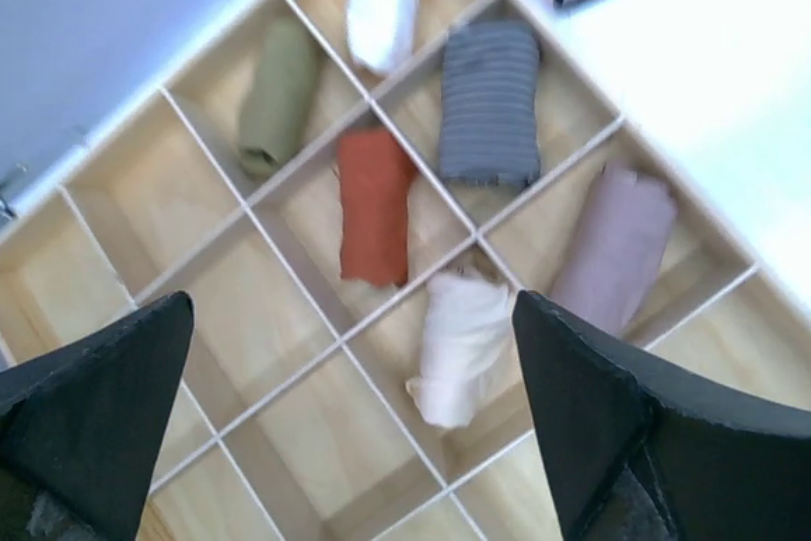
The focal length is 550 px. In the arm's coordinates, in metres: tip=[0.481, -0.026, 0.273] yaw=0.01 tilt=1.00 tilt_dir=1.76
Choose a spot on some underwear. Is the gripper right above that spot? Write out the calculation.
Underwear: at (464, 344)
Where the gripper would land: (447, 290)
Error right in the image ~ 0.009 m
Error up in the image ~ -0.031 m
Image right, in the arm's axes = (cos(yaw), sin(yaw)) = (cos(0.01), sin(0.01)) = (1.000, 0.010)
Image up, in the arm's axes = (-sin(yaw), cos(yaw)) = (-0.010, 1.000)
Move = error right * image right + error up * image up = 0.009 * (1.000, 0.010) + (-0.031) * (-0.010, 1.000) = (0.009, -0.031) m
New position = tip + move = (0.481, -0.026) + (0.009, -0.031) = (0.490, -0.057) m
Length of the move = sqrt(0.009**2 + (-0.031)**2) = 0.032 m
Lined up (within 0.02 m)? 0.032 >= 0.02, so no
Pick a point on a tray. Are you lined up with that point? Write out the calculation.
Tray: at (95, 275)
Where the gripper would land: (447, 290)
Error right in the image ~ -0.293 m
Error up in the image ~ 0.008 m
Image right, in the arm's axes = (cos(yaw), sin(yaw)) = (cos(0.01), sin(0.01)) = (1.000, 0.010)
Image up, in the arm's axes = (-sin(yaw), cos(yaw)) = (-0.010, 1.000)
Move = error right * image right + error up * image up = -0.293 * (1.000, 0.010) + 0.008 * (-0.010, 1.000) = (-0.293, 0.005) m
New position = tip + move = (0.481, -0.026) + (-0.293, 0.005) = (0.188, -0.021) m
Length of the move = sqrt((-0.293)**2 + 0.005**2) = 0.293 m
Lined up (within 0.02 m)? 0.293 >= 0.02, so no
